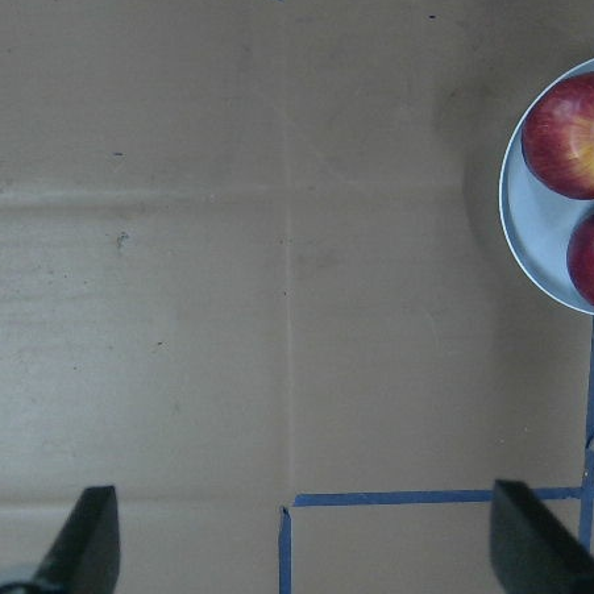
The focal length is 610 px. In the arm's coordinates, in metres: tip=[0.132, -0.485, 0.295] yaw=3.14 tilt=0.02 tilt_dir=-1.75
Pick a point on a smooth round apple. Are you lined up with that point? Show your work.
Smooth round apple: at (593, 132)
Spot straight below the gripper: (274, 324)
Offset right in the picture ≈ 0.191 m
Offset up in the picture ≈ 0.123 m
Picture right, in the arm's axes = (cos(yaw), sin(yaw)) = (cos(3.14), sin(3.14)) = (-1.000, 0.002)
Picture up, in the arm's axes = (-sin(yaw), cos(yaw)) = (-0.002, -1.000)
Move = offset right × picture right + offset up × picture up = 0.191 × (-1.000, 0.002) + 0.123 × (-0.002, -1.000) = (-0.191, -0.123) m
New position = tip + move = (0.132, -0.485) + (-0.191, -0.123) = (-0.059, -0.608) m
Distance to move = √((-0.191)² + (-0.123)²) = 0.227 m
Lined up (within 0.02 m)? 0.227 ≥ 0.02, so no
